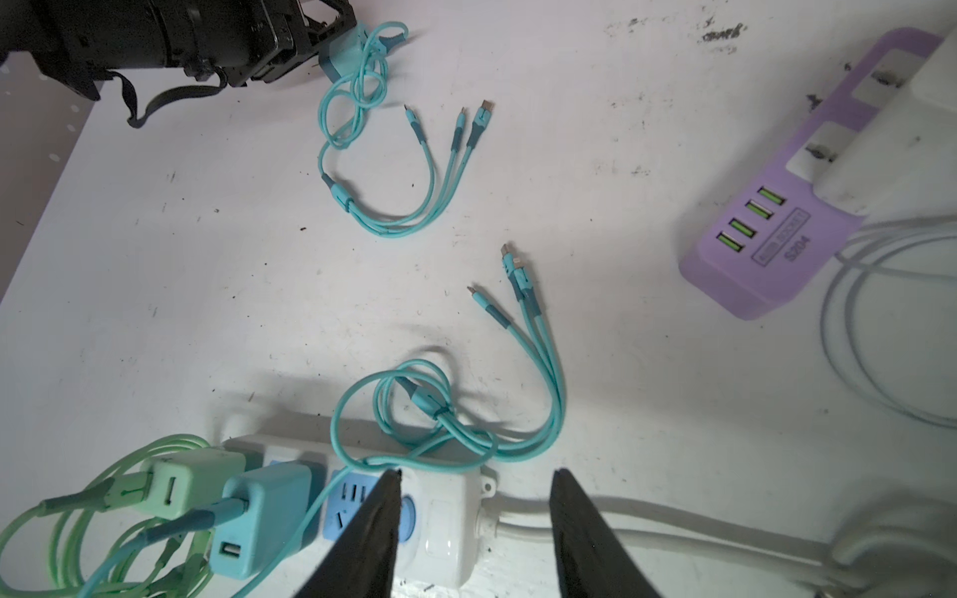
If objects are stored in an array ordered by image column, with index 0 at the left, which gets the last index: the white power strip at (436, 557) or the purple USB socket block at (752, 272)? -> the purple USB socket block
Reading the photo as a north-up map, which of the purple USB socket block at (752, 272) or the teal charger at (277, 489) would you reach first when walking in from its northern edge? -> the purple USB socket block
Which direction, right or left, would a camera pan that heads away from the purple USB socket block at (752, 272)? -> left
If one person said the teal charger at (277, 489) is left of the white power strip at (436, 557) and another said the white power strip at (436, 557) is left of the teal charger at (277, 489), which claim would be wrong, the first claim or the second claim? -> the second claim
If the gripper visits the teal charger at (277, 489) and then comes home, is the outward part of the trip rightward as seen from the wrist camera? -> no
